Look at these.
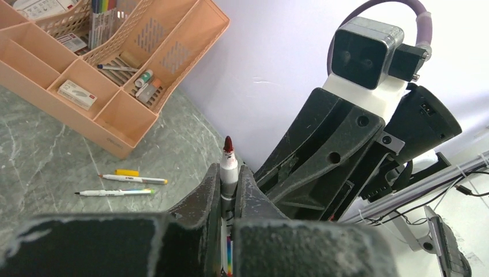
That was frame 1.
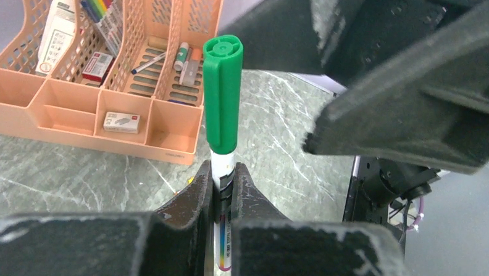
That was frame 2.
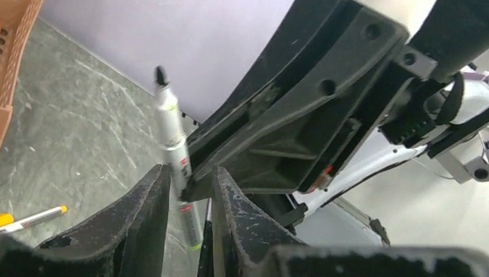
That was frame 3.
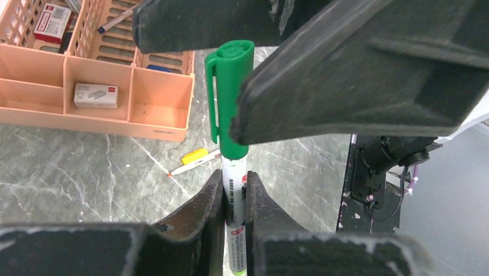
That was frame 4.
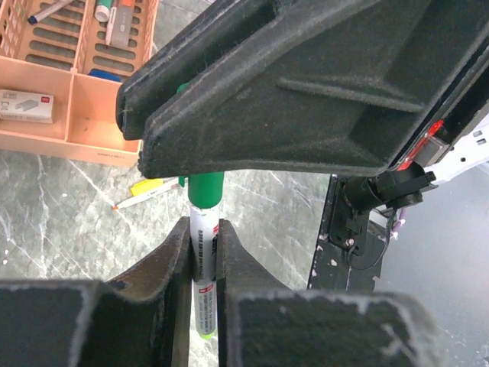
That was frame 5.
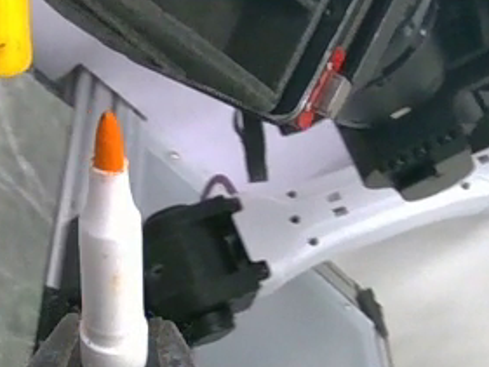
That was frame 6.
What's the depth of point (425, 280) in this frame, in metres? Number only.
1.265
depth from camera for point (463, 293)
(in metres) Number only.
1.300
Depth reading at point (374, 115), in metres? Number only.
0.289
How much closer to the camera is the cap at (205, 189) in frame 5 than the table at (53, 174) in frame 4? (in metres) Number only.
0.280
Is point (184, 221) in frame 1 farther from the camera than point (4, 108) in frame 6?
No
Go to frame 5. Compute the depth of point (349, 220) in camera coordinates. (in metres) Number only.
0.545
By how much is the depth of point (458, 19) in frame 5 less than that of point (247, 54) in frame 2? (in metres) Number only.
0.027
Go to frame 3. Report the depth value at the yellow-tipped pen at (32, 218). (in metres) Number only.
0.407
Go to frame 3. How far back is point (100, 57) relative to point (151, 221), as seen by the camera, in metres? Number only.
0.626
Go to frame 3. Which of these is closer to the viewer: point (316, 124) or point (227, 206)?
point (227, 206)
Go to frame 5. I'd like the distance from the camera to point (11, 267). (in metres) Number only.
0.330
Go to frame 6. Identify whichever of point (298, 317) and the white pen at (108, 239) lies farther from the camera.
point (298, 317)
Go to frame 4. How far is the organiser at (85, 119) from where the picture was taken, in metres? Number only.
0.385
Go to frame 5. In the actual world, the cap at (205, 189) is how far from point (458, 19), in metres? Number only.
0.078
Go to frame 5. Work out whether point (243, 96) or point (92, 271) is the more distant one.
point (92, 271)
